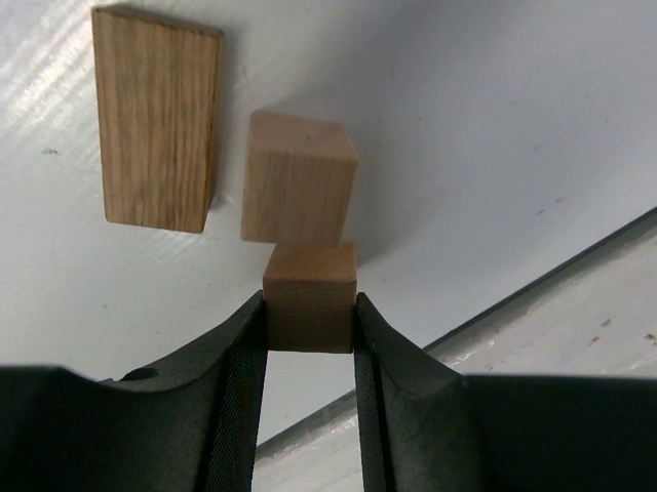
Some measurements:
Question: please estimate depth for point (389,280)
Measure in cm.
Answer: 17

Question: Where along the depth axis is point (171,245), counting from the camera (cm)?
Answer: 15

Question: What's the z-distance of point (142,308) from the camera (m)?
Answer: 0.16

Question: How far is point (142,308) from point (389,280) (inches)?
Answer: 4

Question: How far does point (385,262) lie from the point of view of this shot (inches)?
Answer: 6

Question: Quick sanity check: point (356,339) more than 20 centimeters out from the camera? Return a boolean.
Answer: False

